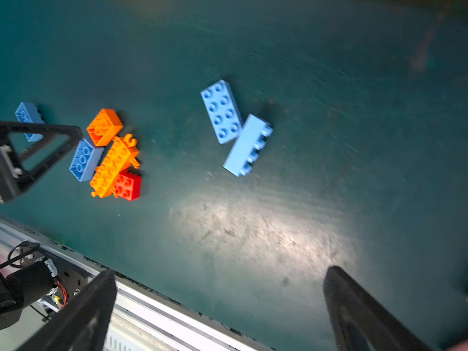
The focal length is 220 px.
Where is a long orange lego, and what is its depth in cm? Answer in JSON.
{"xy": [121, 156], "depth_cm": 33.3}
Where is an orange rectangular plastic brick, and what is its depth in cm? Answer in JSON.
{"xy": [105, 126], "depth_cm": 34.1}
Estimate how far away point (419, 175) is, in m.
0.211
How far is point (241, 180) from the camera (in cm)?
28.1
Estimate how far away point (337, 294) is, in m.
0.085
